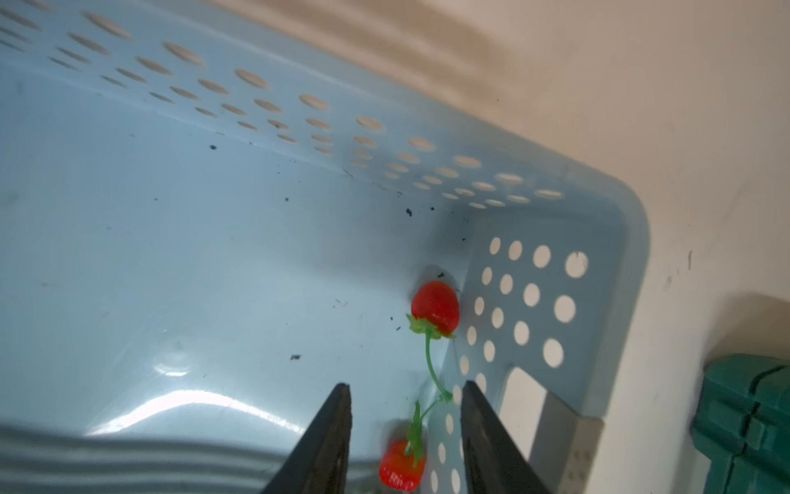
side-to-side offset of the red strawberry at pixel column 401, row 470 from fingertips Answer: Right: 0.002 m
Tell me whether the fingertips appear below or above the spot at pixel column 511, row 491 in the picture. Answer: Above
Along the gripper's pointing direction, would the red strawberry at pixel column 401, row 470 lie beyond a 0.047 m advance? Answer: Nope
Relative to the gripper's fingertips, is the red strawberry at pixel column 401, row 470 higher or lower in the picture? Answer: Lower
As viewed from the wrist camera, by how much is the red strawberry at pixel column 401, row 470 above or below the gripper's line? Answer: Down: 0.079 m
